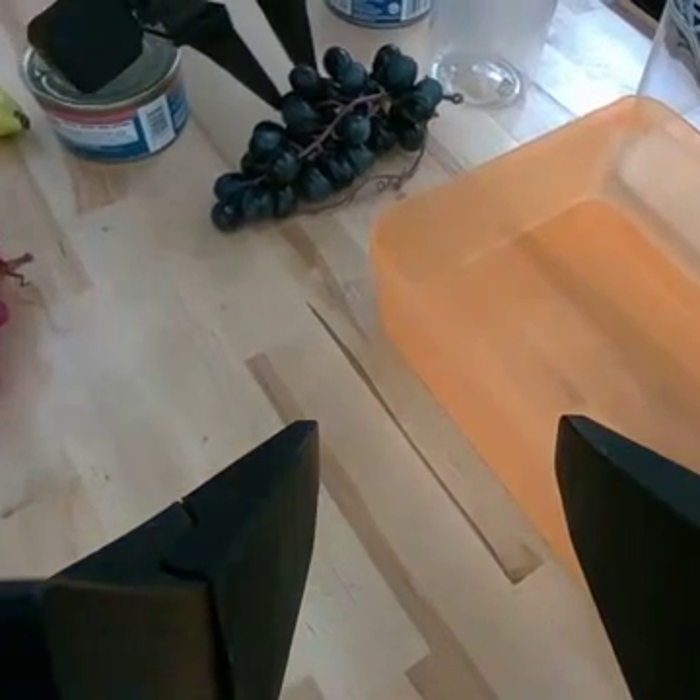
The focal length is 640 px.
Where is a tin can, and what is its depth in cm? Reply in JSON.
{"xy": [119, 123], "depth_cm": 34.7}
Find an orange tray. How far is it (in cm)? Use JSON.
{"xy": [613, 288], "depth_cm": 35.1}
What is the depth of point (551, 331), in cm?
33.4
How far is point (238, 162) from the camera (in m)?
0.38
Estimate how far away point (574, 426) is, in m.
0.11
